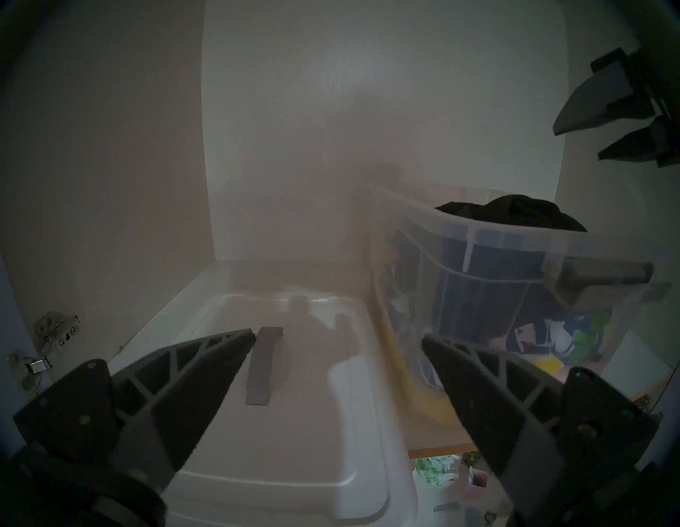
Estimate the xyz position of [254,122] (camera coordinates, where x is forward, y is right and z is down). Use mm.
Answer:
(576, -195, -327)

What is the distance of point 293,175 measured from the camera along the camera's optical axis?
24.60 inches

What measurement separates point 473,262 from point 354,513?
0.209m

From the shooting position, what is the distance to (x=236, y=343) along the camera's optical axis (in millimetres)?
93

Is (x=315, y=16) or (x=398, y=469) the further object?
(x=315, y=16)

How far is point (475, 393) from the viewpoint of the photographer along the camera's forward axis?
0.074 m

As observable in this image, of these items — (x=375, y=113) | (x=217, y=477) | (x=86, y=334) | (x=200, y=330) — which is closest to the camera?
(x=217, y=477)

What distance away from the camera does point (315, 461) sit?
0.213 metres

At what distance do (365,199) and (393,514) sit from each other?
603 millimetres

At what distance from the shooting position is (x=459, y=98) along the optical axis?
1.871 feet

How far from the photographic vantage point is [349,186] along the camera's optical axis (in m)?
0.640

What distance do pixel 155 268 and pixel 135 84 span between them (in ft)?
1.000

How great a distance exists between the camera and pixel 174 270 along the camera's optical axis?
0.490m

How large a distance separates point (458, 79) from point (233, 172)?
0.589 m

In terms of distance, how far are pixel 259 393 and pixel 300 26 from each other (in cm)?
70.9

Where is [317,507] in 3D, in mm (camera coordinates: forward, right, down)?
(173, -16, 193)

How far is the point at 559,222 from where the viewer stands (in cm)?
25.6

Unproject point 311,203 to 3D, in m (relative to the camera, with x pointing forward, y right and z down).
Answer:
(0.650, -0.067, -0.150)

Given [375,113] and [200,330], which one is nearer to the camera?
[200,330]

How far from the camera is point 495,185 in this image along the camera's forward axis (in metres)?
0.653

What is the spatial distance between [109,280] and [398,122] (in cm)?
64.7

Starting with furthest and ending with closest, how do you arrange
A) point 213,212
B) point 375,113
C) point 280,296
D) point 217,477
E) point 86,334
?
point 213,212, point 375,113, point 280,296, point 86,334, point 217,477

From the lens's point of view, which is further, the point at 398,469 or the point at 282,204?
the point at 282,204
